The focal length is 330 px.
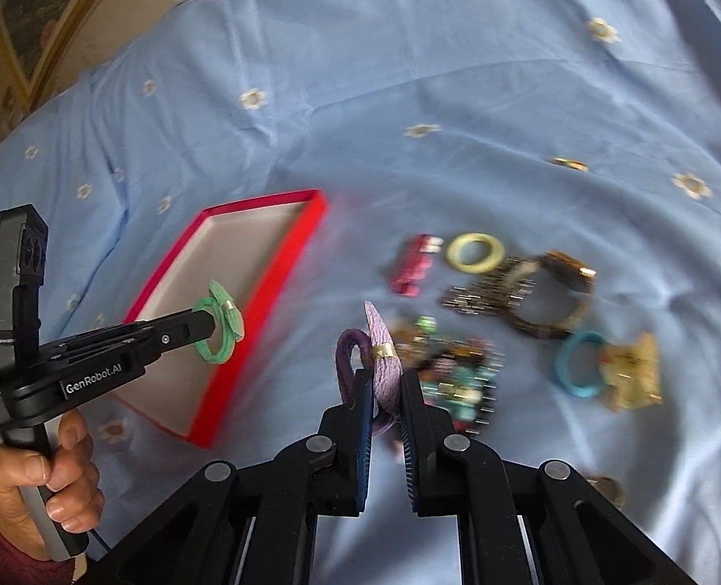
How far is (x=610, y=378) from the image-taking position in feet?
0.416

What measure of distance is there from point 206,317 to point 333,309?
10.0 cm

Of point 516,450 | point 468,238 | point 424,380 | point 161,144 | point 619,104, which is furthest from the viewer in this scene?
point 161,144

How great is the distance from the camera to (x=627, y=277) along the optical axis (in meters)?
0.171

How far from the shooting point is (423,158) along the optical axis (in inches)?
13.67

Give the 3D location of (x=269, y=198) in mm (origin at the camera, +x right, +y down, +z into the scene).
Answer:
(-114, -116, 391)

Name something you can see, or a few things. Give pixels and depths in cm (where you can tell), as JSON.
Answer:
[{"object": "red hair clip", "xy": [413, 267], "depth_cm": 25.0}, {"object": "yellow ring", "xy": [475, 252]}, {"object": "teal ring", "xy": [580, 364]}, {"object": "purple bow hair tie", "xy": [384, 355]}, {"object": "box", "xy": [289, 259], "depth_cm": 31.4}]

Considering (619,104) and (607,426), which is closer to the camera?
(607,426)

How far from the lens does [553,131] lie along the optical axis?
30.2cm

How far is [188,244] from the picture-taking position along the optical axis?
422mm

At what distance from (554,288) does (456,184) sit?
143mm

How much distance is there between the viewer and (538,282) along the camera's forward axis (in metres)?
0.204

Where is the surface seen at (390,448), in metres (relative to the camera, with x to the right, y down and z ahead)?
(0.016, 0.086, 0.167)

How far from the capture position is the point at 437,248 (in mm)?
260

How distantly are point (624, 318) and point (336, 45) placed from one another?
56.3 centimetres

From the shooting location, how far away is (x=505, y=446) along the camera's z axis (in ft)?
0.471

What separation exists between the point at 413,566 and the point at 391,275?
0.674 feet
